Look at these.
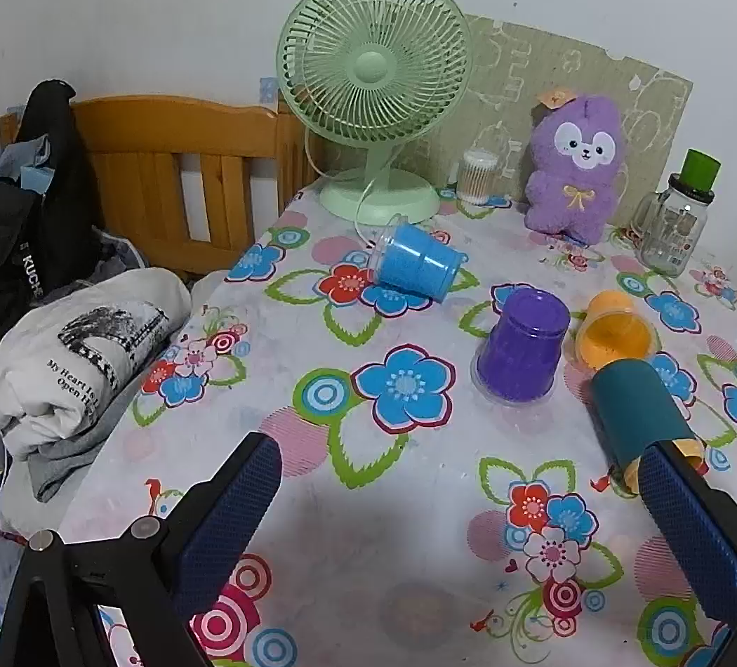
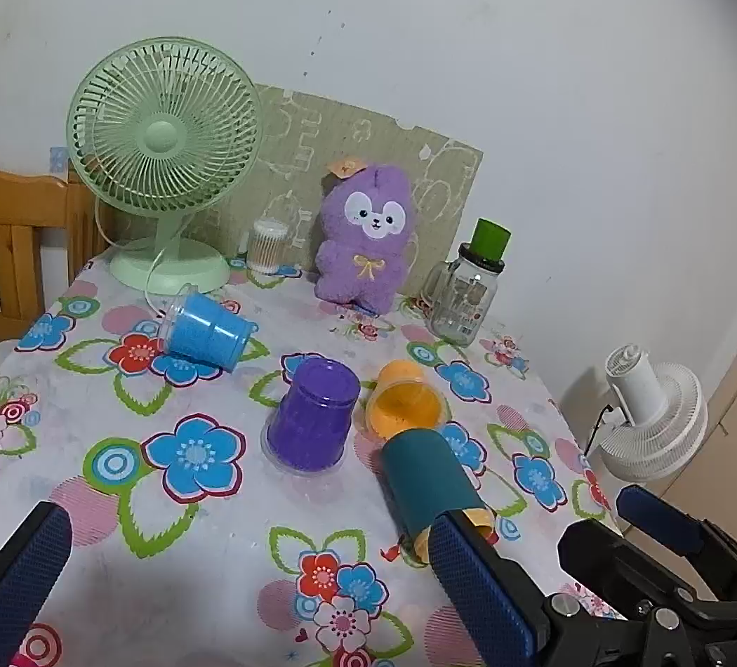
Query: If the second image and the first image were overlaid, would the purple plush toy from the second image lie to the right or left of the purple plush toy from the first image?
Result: Left.
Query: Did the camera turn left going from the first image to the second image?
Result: No.
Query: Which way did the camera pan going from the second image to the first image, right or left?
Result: Left.
